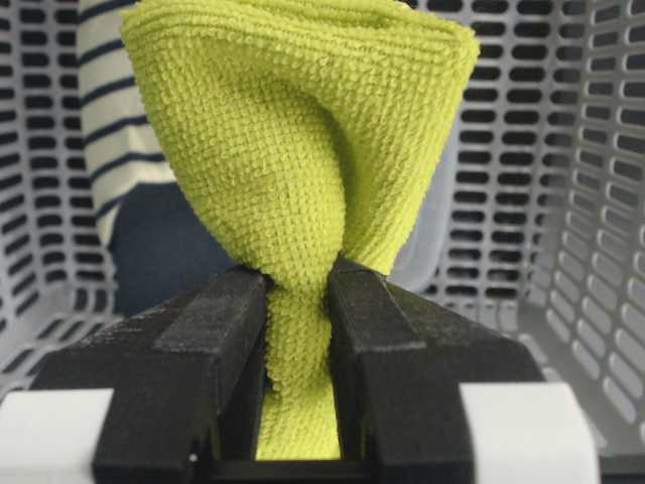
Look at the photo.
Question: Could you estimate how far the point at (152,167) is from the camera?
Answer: Estimated at 29.4 cm.

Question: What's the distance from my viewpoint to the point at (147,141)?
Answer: I'd say 29.0 cm.

